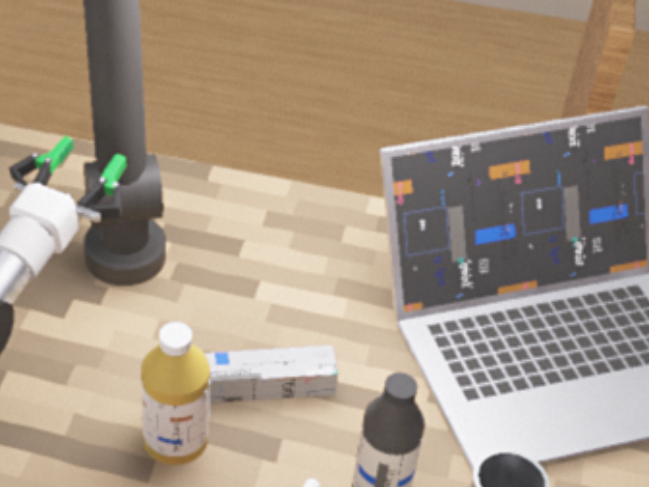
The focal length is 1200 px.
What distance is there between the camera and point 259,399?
129.3 centimetres

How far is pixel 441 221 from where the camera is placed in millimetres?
1369

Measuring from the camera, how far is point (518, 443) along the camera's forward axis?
4.171 ft

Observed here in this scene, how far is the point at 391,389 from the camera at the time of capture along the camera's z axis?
110.6 centimetres

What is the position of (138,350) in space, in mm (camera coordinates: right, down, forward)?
(-207, 119, 1328)

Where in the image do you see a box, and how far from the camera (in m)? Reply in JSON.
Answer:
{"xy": [273, 373], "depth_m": 1.275}

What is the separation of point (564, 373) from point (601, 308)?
116 mm

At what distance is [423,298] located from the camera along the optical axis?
138.2cm

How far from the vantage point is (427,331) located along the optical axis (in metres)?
1.372

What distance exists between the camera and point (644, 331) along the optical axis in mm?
1401

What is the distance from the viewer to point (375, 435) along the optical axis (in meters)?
1.129

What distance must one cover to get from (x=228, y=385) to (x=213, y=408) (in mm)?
33

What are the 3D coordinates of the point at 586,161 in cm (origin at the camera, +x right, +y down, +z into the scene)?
(29.4, -9.4, 141.1)
